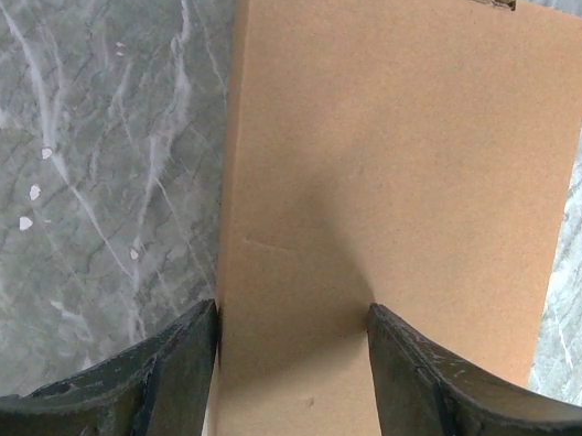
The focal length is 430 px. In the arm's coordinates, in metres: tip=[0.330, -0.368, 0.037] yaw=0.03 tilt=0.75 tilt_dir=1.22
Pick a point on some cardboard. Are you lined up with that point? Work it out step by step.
Cardboard: pixel (406, 120)
Where the gripper would land if lowered straight down: (300, 310)
Offset right in the picture ~ 0.033 m
Offset up in the picture ~ 0.063 m
Picture right, in the arm's axes = (cos(yaw), sin(yaw)) = (cos(0.03), sin(0.03)) = (1.000, 0.030)
Picture up, in the arm's axes = (-sin(yaw), cos(yaw)) = (-0.030, 1.000)
Move = offset right * picture right + offset up * picture up = 0.033 * (1.000, 0.030) + 0.063 * (-0.030, 1.000) = (0.031, 0.064) m
Goal = tip + move = (0.330, -0.368) + (0.031, 0.064) = (0.361, -0.304) m
Length of the move = sqrt(0.031**2 + 0.064**2) = 0.071 m
Lined up (within 0.02 m)? 0.071 >= 0.02, so no
